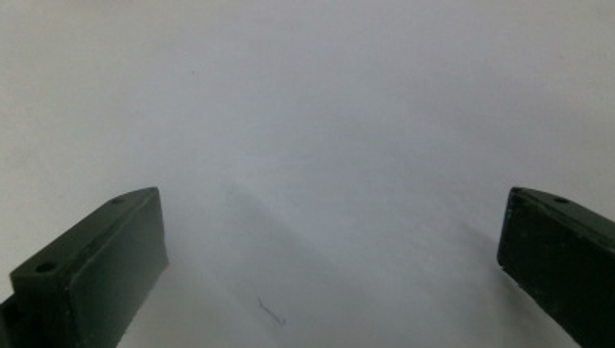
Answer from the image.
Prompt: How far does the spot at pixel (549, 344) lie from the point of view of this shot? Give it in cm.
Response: approx. 9.3 centimeters

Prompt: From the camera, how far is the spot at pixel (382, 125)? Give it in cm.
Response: approx. 13.2 centimeters

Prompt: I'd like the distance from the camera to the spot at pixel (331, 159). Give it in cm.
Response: approx. 12.7 centimeters

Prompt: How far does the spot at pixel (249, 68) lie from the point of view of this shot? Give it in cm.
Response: approx. 15.4 centimeters

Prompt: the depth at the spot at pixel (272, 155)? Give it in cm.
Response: approx. 13.1 centimeters

